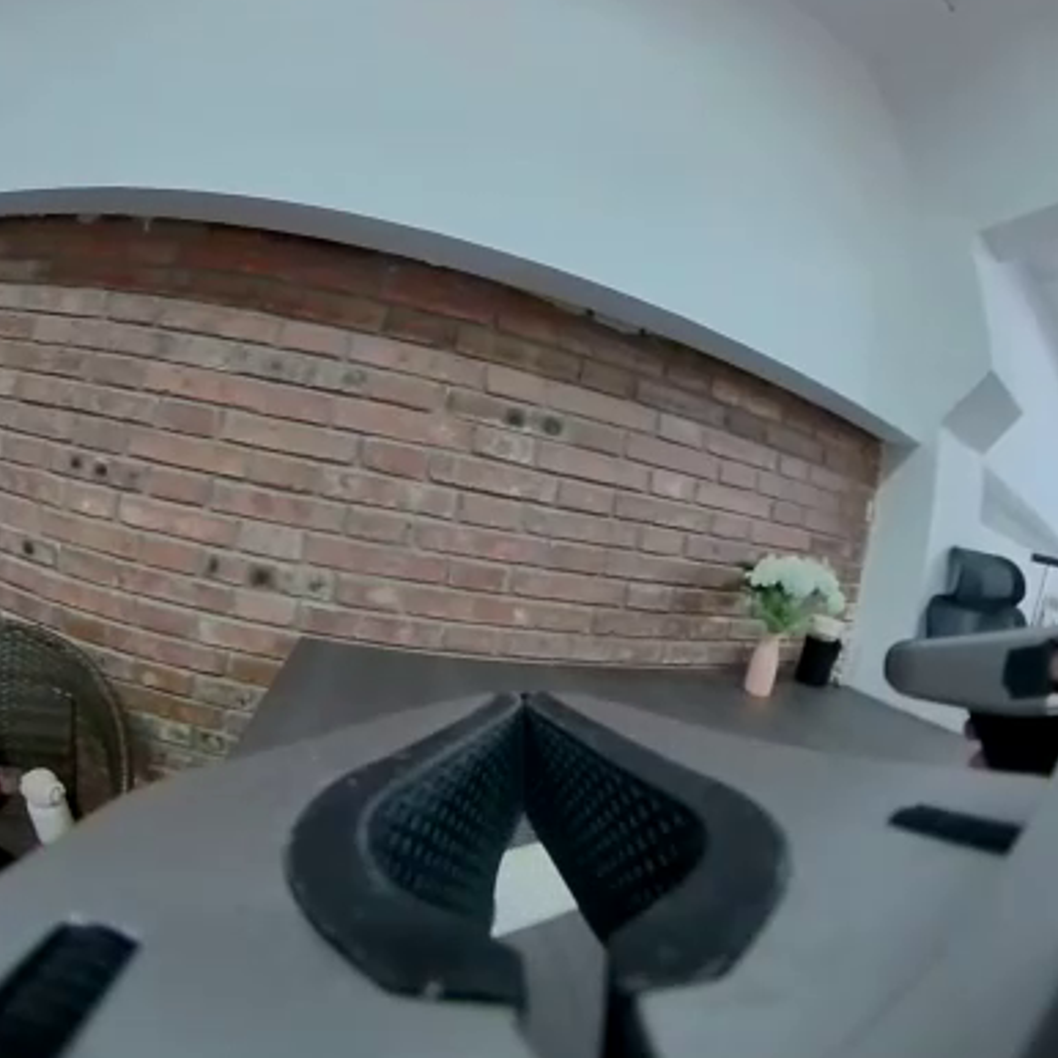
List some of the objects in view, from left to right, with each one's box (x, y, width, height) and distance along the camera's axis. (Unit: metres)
1. pink vase: [743, 636, 38, 60]; 0.720 m
2. white flower bouquet: [743, 554, 101, 82]; 0.664 m
3. black cup: [795, 633, 46, 55]; 0.782 m

